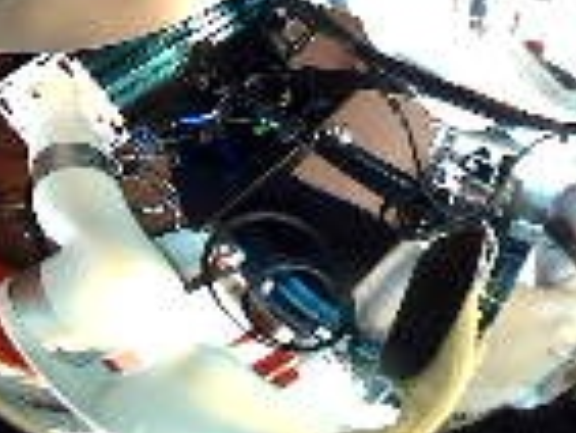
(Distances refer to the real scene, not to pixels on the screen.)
| point 104,34 distance from point 63,10 | 2.1 inches. |
| range to point 120,34 | 11.8 inches. |
| 3D dist point 161,38 to point 365,157 | 23.8 inches. |
| est. distance point 120,34 to point 149,46 | 4.1 inches. |
| farther from camera (point 104,34 vs point 365,157) | Point 365,157. |
| camera depth of point 161,38 | 15.5 inches. |
| point 63,10 camera distance | 9.6 inches. |
| point 406,18 depth (from camera) | 10.9 inches. |
